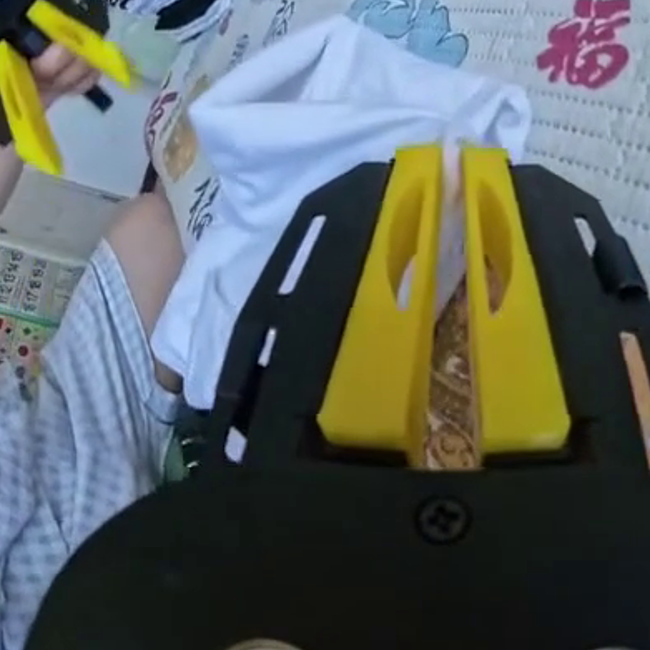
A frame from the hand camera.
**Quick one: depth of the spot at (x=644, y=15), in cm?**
11 cm

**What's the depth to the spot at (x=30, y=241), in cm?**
198 cm

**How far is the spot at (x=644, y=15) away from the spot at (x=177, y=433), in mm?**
602 mm

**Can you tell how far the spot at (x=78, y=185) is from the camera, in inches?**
103 in

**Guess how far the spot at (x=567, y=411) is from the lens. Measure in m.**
0.06 m

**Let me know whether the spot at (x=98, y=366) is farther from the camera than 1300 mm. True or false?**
False

